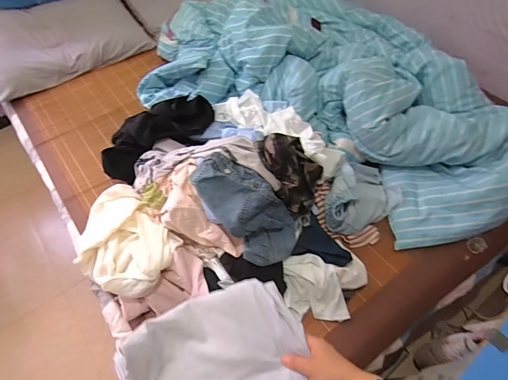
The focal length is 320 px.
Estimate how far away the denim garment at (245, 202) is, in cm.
83.6
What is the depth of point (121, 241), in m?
0.854
